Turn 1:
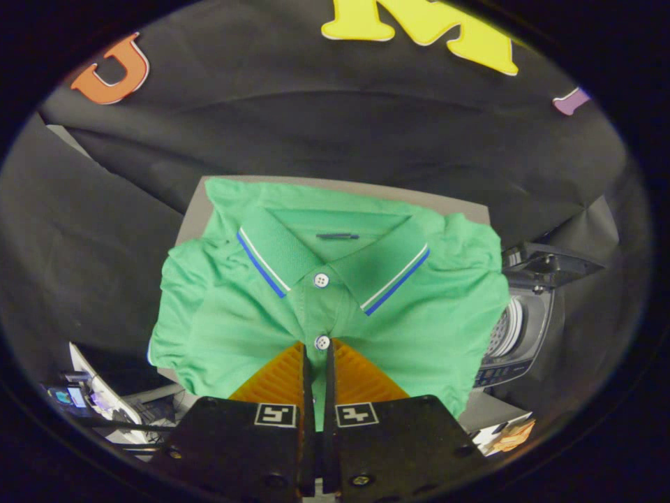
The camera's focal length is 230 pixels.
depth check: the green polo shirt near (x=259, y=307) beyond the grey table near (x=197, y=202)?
No
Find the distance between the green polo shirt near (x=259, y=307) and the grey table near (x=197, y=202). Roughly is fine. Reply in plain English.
As the crow flies, the green polo shirt near (x=259, y=307) to the grey table near (x=197, y=202) is 15 cm.
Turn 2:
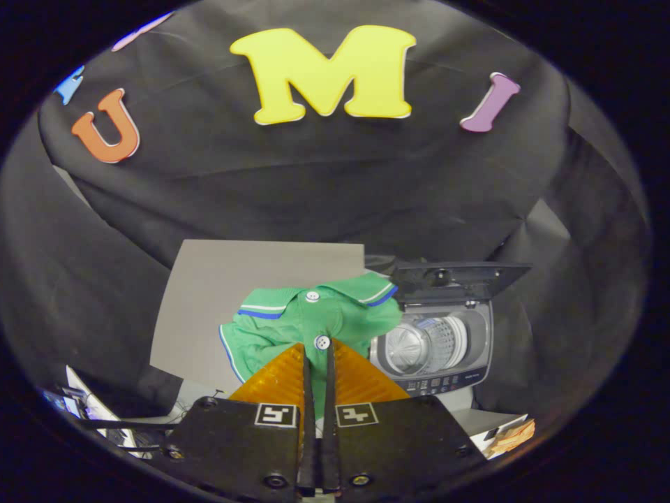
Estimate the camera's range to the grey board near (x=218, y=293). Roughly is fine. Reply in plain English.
The grey board near (x=218, y=293) has a depth from the camera of 32 cm.
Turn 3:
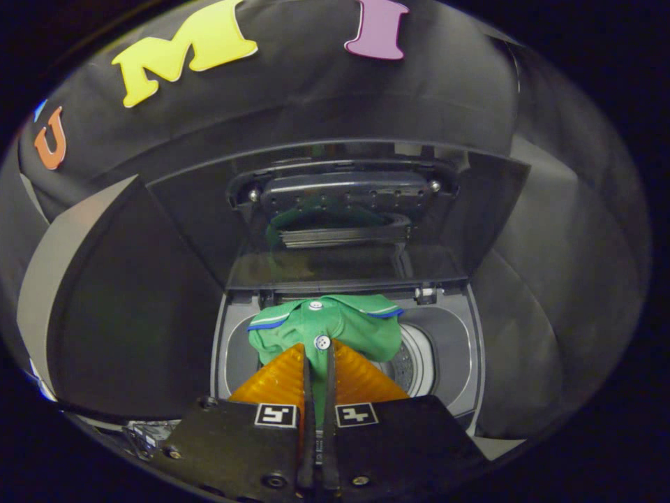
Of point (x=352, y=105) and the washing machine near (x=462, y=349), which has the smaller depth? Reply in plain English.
Of point (x=352, y=105) and the washing machine near (x=462, y=349), the camera is closer to the washing machine near (x=462, y=349).
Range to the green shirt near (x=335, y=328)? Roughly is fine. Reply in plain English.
The camera is separated from the green shirt near (x=335, y=328) by 14 cm.
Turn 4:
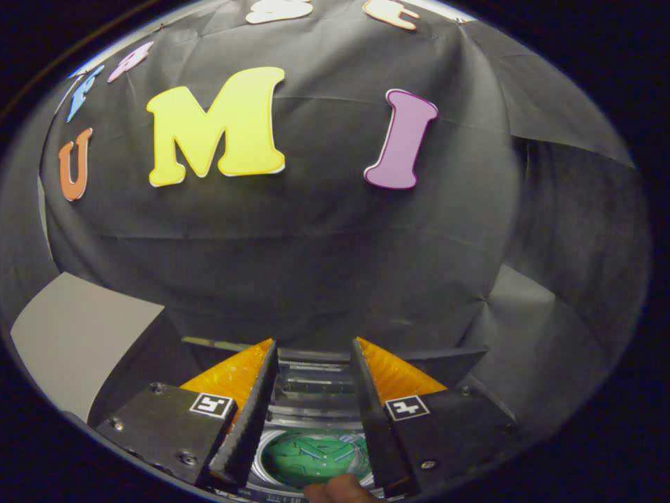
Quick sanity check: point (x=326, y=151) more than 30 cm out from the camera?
Yes
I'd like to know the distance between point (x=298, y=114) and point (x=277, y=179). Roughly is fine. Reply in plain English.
Straight-line distance, point (x=298, y=114) to point (x=277, y=179): 17 cm.
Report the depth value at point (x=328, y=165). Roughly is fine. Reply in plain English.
Point (x=328, y=165) has a depth from the camera of 46 cm.
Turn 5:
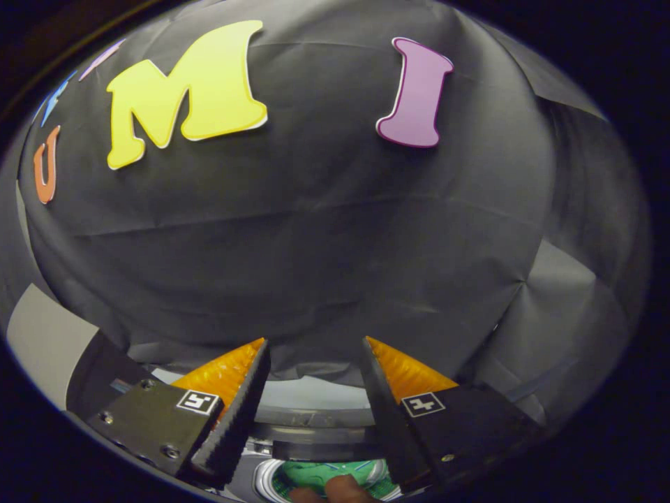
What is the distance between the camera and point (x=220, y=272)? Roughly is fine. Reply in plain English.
The camera sees point (x=220, y=272) at a depth of 48 cm.
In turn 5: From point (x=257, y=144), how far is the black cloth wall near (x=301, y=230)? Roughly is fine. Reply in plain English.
Measured in 3D, the distance from point (x=257, y=144) to the black cloth wall near (x=301, y=230) is 21 cm.
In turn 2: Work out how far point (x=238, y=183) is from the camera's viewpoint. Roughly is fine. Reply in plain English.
The z-distance from the camera to point (x=238, y=183) is 63 cm.
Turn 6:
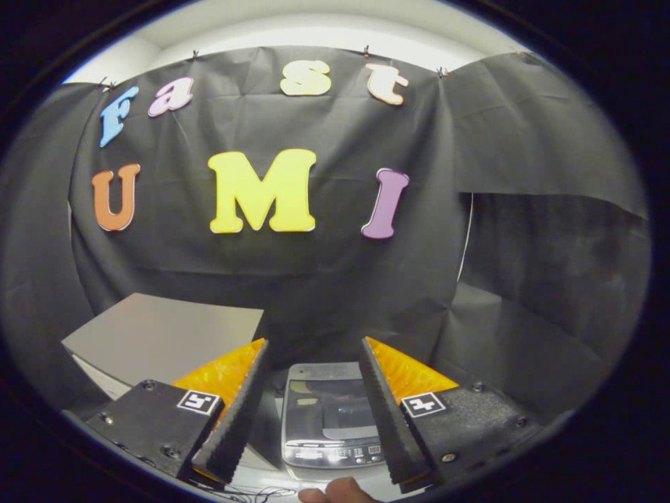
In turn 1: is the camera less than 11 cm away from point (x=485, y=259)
No
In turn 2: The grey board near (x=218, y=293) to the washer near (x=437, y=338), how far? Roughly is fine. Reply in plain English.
distance from the grey board near (x=218, y=293) to the washer near (x=437, y=338) is roughly 62 cm
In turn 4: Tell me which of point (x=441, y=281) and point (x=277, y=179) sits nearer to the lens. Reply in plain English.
The nearer to the camera, of point (x=441, y=281) and point (x=277, y=179), is point (x=277, y=179).
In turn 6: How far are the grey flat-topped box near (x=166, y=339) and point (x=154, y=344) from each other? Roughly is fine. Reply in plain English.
The Euclidean distance from the grey flat-topped box near (x=166, y=339) to point (x=154, y=344) measures 3 cm.
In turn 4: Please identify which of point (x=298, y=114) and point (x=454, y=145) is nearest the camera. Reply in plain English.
Measured from the camera, the closer of point (x=298, y=114) and point (x=454, y=145) is point (x=298, y=114).
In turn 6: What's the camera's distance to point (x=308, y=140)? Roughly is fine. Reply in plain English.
Looking through the camera, point (x=308, y=140) is about 66 cm away.
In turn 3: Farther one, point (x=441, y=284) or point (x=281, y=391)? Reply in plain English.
Looking at point (x=441, y=284) and point (x=281, y=391), the one further back is point (x=441, y=284).
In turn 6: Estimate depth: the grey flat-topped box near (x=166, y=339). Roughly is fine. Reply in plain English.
Measured from the camera, the grey flat-topped box near (x=166, y=339) is 29 cm away.
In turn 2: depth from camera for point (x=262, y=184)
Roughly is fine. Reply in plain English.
Point (x=262, y=184) lies at roughly 65 cm from the camera.
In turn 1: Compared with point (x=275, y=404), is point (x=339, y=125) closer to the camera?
No
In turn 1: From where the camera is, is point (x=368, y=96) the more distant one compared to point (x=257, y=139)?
No
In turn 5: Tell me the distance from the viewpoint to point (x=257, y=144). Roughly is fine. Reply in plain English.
Point (x=257, y=144) sits 31 cm from the camera.
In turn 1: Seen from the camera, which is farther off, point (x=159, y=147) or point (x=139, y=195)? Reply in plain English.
Comparing point (x=139, y=195) and point (x=159, y=147), the more distant object is point (x=139, y=195).
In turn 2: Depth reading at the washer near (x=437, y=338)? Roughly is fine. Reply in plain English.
Seen from the camera, the washer near (x=437, y=338) lies at a depth of 59 cm.
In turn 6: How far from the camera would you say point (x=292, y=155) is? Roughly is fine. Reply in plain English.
Relative to the camera, point (x=292, y=155) sits at a depth of 66 cm.
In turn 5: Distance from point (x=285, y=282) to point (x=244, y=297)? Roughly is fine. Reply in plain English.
As the crow flies, point (x=244, y=297) to point (x=285, y=282) is 13 cm.
